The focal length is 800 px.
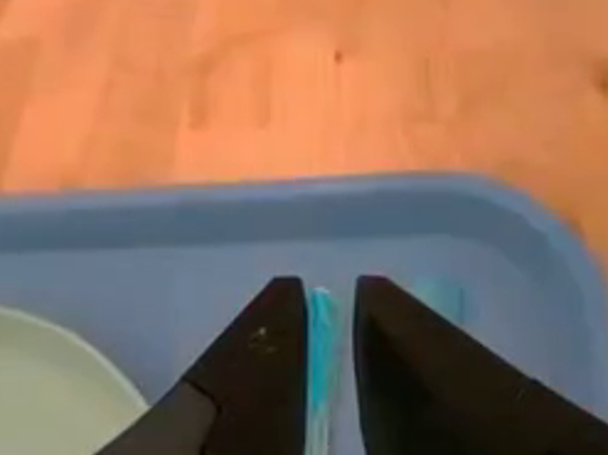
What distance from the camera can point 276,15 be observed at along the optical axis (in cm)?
43.6

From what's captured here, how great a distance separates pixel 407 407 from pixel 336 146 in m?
0.309

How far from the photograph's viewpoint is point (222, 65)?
42.5cm

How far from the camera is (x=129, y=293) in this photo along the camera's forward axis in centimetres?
36.1

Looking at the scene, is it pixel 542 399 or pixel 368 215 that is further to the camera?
pixel 368 215

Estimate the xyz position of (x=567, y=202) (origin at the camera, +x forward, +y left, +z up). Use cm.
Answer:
(35.2, -11.4, 1.1)

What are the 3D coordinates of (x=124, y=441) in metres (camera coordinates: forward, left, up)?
(0.065, 0.015, -0.017)

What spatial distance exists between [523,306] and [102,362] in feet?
0.554

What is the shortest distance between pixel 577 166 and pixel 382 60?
0.111m

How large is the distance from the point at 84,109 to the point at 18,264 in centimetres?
9.6

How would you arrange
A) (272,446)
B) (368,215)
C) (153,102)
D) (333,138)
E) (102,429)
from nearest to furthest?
1. (272,446)
2. (102,429)
3. (368,215)
4. (333,138)
5. (153,102)

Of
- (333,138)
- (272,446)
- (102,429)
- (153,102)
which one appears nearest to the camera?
(272,446)

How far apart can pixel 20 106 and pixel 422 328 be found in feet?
1.287

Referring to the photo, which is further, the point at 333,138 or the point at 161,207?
the point at 333,138

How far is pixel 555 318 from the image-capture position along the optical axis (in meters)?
0.319

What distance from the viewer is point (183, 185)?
36.2cm

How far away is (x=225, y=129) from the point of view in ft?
1.320

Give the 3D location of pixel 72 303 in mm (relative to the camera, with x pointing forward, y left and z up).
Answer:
(362, 106, -35)

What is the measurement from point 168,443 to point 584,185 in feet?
1.056

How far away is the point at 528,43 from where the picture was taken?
399 mm

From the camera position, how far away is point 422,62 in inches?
15.90

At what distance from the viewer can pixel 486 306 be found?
332 mm

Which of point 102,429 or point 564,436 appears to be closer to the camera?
point 564,436
